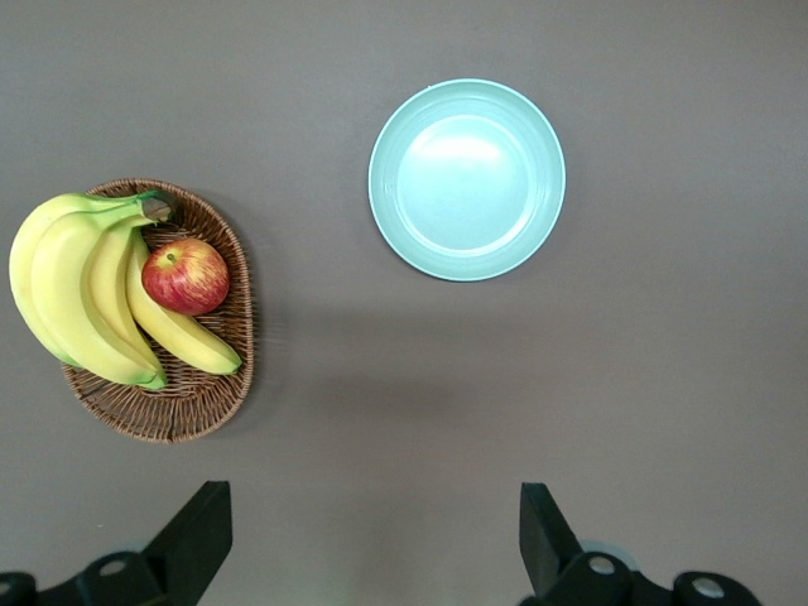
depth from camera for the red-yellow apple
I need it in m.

The red-yellow apple sits about 0.457 m away.

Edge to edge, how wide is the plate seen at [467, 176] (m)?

About 0.197 m across.

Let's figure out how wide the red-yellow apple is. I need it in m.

Just about 0.078 m.

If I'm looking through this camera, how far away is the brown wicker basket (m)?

The brown wicker basket sits about 0.543 m away.

